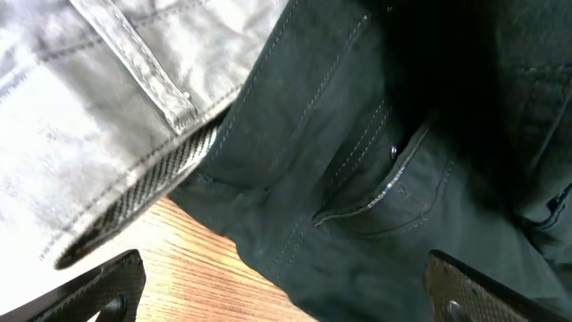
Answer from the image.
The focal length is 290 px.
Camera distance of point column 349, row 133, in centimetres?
Around 15.9cm
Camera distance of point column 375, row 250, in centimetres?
Around 18.6cm
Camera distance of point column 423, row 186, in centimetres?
Around 17.1cm
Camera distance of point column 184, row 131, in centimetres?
Around 9.5cm
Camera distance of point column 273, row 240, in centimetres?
Around 17.5cm
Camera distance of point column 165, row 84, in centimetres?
Around 9.3cm
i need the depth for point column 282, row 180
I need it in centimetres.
Around 15.8cm
